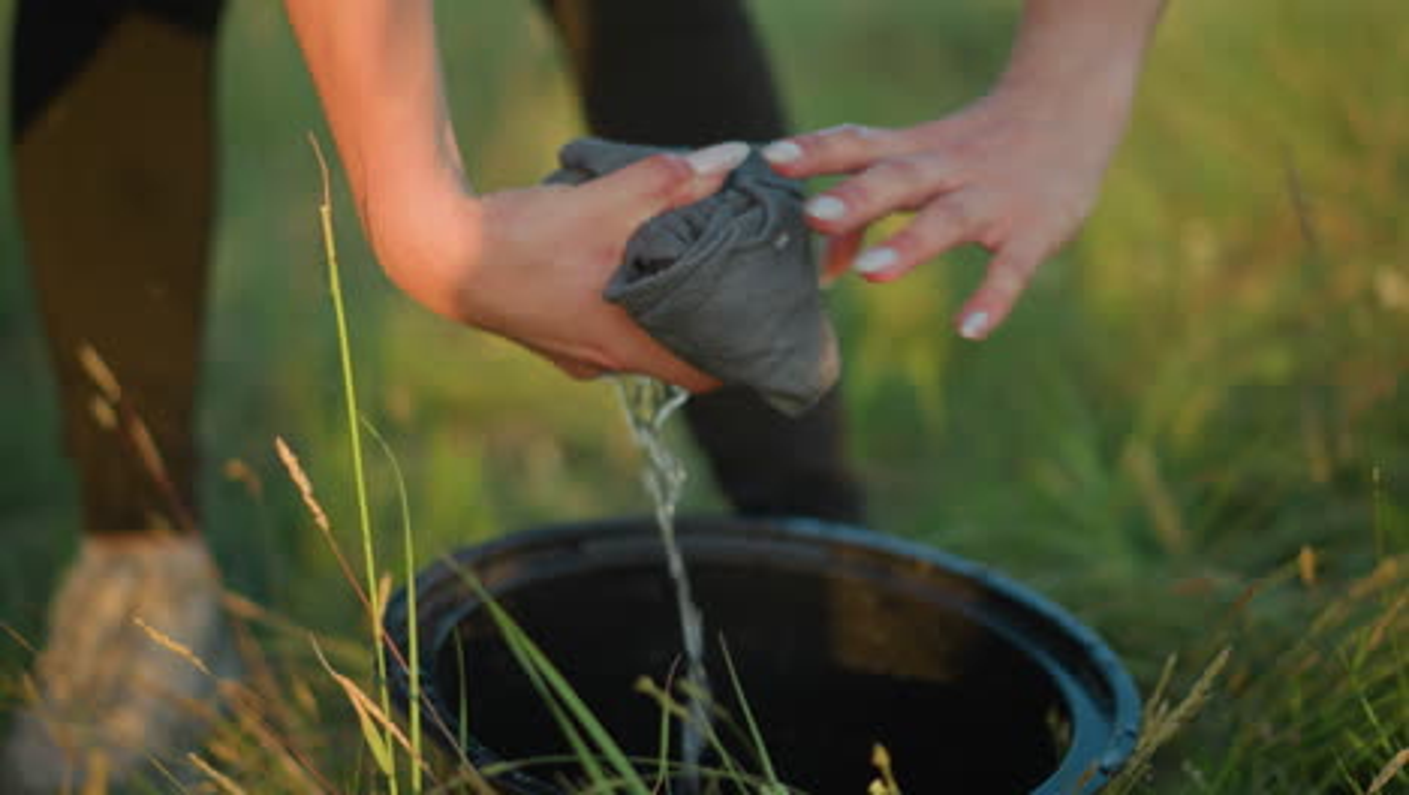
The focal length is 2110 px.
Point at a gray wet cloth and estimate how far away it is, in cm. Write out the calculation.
Position in the image: (727, 278)
Endpoints: (588, 140), (829, 386)
Span in the image = √((829 − 588)² + (386 − 140)²) = 344 px
True span ≈ 12.3 cm
Distance from the camera = focal length × true span / span in the image = 2110 × 12.3 / 344 = 75.4 cm
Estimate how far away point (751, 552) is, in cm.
88.7
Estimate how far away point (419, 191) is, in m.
0.728
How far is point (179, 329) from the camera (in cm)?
99.4
